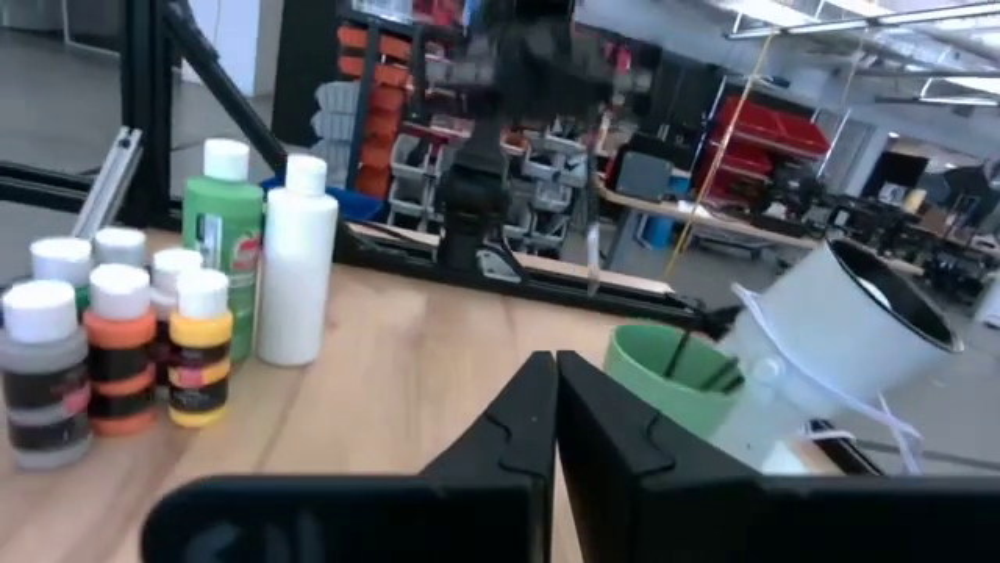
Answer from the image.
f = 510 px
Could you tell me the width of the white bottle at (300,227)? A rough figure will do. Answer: 46 millimeters
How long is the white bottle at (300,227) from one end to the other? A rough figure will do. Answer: 162 millimeters
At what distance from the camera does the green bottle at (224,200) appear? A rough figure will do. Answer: 337 millimeters
